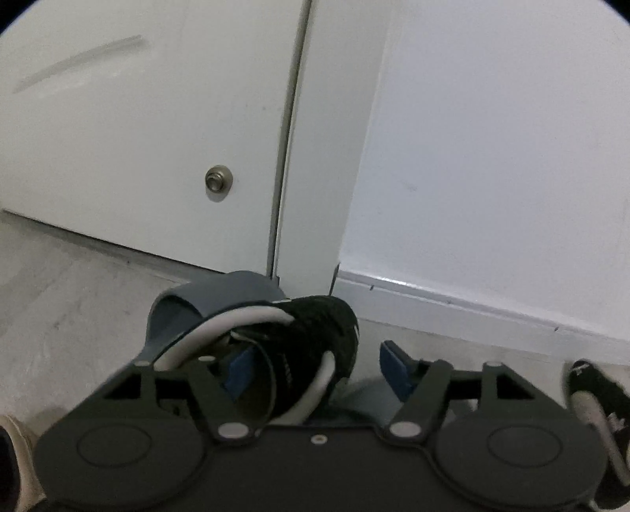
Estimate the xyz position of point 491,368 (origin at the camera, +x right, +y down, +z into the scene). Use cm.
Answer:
(5.7, 3.3, 8.3)

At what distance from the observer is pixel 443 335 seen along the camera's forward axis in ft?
1.095

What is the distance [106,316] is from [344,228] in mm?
294

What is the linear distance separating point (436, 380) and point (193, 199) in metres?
0.298

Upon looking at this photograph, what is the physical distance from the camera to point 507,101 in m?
0.194

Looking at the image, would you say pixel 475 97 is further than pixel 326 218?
No

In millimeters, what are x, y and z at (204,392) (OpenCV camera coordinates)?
(-33, 34, 74)

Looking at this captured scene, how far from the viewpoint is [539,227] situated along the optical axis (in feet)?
0.823

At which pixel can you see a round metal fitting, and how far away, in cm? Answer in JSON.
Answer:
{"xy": [219, 179], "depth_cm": 27.3}

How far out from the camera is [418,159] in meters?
0.244

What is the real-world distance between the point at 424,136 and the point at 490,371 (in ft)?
0.709

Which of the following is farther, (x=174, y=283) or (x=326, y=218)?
(x=174, y=283)

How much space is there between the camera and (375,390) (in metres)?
0.264

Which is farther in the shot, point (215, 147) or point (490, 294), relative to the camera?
point (490, 294)

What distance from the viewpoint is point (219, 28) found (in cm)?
19.0

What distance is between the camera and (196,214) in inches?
11.99

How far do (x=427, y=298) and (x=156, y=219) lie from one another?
33.5 cm

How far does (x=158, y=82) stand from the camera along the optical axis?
223 millimetres

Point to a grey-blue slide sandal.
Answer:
(221, 291)
